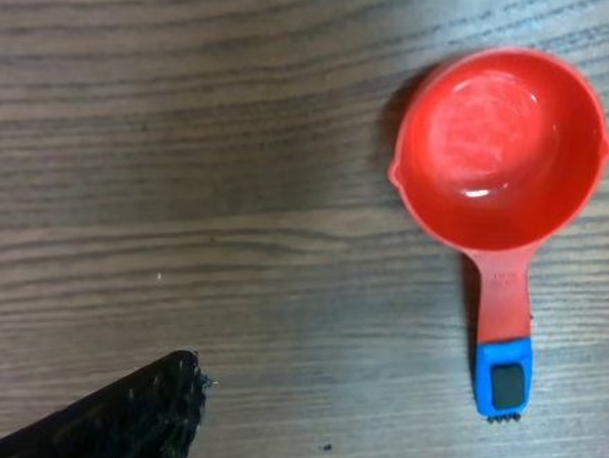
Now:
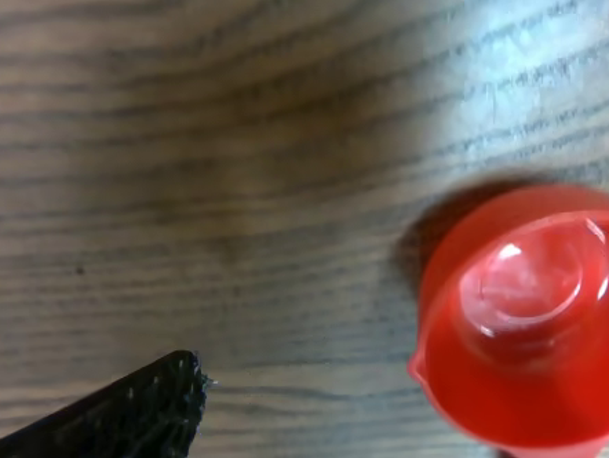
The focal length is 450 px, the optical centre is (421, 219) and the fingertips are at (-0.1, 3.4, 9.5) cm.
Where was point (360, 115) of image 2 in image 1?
[355, 3]
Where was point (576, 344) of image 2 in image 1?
[520, 182]
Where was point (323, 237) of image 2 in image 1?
[327, 103]
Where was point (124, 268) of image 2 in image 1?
[178, 127]
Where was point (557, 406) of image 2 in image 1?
[504, 225]
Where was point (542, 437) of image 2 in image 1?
[492, 244]
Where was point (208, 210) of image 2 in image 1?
[242, 79]
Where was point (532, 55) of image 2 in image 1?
out of view
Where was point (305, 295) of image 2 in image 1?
[313, 151]
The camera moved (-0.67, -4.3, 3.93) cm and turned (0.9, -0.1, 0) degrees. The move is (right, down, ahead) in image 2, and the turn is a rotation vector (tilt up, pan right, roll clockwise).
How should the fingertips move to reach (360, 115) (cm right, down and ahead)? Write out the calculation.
In image 1: (355, 3)
Lens distortion: small
Corrected for the turn = (355, 3) rotated by (-0.9, 0.1, 0) degrees = (356, 12)
Shift in y = 12 − 115 = -103 px
Pixels from centre = 12 − 219 = -207 px
Depth = (focal length × move down − pixels from centre × move ahead) / shift = (450 × (-4.3) − (-207) × 3.93) / (-103) = (-1935 − (-813.51)) / (-103) = -1121.49 / (-103) = 10.9 cm
Right of the camera = (x − centre x) × depth / focal length = (360 − 421) × 10.9 / 450 = -1.5 cm
Down from the camera = (y − centre y) × depth / focal length = (115 − 219) × 10.9 / 450 = -2.5 cm
From the fingertips = (right, down, depth) − fingertips = (-1.5, -2.5, 10.9) − (-0.1, 3.4, 9.5) = (-1.4, -5.9, 1.4) cm
Would closing now pinch that exact spot? no
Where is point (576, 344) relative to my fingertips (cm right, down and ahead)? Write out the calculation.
In image 1: (520, 182)
Lens distortion: small
Corrected for the turn = (520, 182) rotated by (-0.9, 0.1, 0) degrees = (521, 189)
Shift in y = 189 − 344 = -155 px
Pixels from centre = 189 − 219 = -30 px
Depth = (focal length × move down − pixels from centre × move ahead) / shift = (450 × (-4.3) − (-30) × 3.93) / (-155) = (-1935 − (-117.9)) / (-155) = -1817.1 / (-155) = 11.7 cm
Right of the camera = (x − centre x) × depth / focal length = (576 − 421) × 11.7 / 450 = 4.0 cm
Down from the camera = (y − centre y) × depth / focal length = (344 − 219) × 11.7 / 450 = 3.2 cm
From the fingertips = (right, down, depth) − fingertips = (4.0, 3.2, 11.7) − (-0.1, 3.4, 9.5) = (4.1, -0.2, 2.2) cm
Would closing now pinch that exact spot? no
